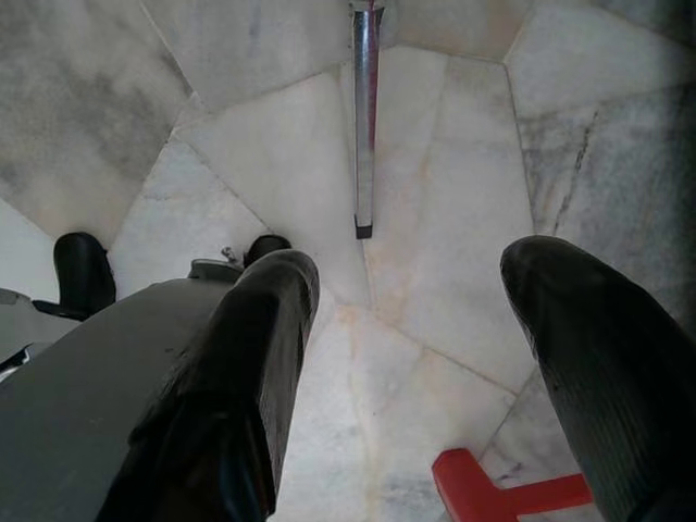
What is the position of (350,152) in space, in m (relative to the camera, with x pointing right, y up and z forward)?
(0.001, 0.146, 0.617)

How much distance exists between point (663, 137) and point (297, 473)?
74.9 cm

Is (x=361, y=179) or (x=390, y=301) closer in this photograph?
(x=361, y=179)

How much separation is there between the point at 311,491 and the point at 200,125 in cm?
57.2

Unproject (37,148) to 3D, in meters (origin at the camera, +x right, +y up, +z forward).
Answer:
(-0.429, 0.149, 0.600)

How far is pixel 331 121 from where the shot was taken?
60.7 cm

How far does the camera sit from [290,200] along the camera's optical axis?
62.0 centimetres

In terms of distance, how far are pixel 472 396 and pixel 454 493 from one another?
0.138 meters

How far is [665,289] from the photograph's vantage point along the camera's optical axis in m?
0.672

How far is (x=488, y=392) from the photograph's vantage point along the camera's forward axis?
673 millimetres

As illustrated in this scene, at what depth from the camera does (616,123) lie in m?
0.640

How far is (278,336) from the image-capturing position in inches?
2.66

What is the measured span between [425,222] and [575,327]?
0.573m

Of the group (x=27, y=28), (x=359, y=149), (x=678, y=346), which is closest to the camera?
(x=678, y=346)

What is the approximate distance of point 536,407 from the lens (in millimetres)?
678

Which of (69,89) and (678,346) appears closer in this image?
(678,346)

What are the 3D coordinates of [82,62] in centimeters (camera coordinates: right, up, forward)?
(-35.9, 26.1, 58.6)

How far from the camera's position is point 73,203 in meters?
0.610

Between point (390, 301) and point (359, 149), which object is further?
point (390, 301)

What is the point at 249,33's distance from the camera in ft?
1.922

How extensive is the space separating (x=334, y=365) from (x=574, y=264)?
605 millimetres

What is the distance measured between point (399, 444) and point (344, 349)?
176 mm

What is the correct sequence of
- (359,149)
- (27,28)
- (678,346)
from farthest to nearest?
(27,28) → (359,149) → (678,346)
